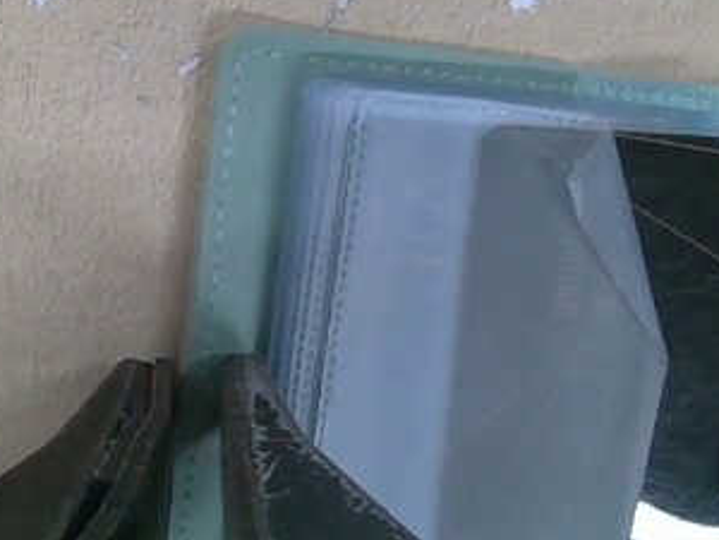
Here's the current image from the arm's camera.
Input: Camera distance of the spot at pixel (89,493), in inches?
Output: Around 3.6 inches.
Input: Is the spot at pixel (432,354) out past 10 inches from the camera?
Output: No.
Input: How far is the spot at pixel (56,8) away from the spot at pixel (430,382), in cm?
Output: Around 7.9 centimetres.
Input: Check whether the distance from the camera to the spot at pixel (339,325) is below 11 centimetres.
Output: No.
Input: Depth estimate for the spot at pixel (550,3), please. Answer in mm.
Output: Around 160 millimetres.
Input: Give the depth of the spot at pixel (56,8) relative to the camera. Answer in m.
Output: Around 0.132 metres.
